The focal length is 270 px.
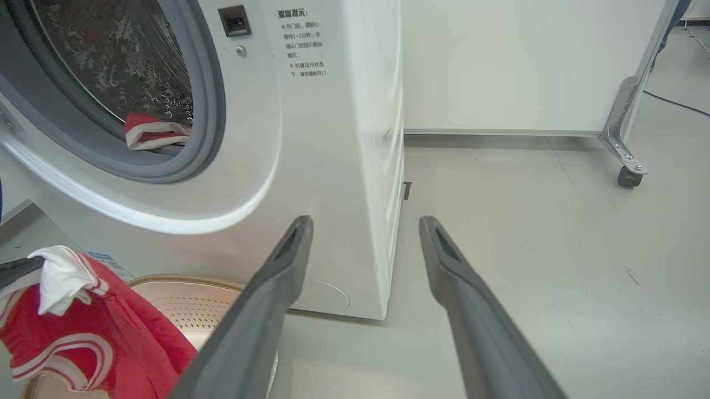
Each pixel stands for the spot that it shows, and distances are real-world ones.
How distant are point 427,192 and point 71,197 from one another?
28.33 inches

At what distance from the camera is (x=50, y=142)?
346mm

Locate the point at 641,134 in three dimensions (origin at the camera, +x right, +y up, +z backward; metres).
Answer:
(0.934, 0.272, -0.844)

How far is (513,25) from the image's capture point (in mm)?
620

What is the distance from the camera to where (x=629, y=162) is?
0.66 m

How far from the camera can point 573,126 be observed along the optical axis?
74.6 cm

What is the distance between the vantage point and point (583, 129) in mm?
747

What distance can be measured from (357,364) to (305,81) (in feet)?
1.36

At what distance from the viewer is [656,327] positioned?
1.381ft

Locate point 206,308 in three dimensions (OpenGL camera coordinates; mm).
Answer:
(-253, -154, -468)

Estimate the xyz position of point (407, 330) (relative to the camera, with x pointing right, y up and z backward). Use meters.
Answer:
(0.093, -0.193, -0.474)

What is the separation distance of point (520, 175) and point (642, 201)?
279mm

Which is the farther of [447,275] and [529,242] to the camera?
[529,242]

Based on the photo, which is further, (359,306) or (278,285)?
(359,306)

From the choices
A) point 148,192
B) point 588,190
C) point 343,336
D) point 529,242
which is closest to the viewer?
point 148,192

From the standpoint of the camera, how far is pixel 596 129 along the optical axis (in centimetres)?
73.8

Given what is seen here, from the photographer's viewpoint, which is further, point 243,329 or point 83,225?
point 83,225

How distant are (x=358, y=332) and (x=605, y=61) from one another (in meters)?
0.84

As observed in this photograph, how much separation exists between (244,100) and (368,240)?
0.642ft

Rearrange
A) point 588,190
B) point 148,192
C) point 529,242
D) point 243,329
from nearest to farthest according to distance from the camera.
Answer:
point 243,329
point 148,192
point 529,242
point 588,190

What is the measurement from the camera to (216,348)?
0.06m

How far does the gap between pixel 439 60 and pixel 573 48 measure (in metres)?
0.31

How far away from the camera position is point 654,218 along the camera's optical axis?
0.59 meters
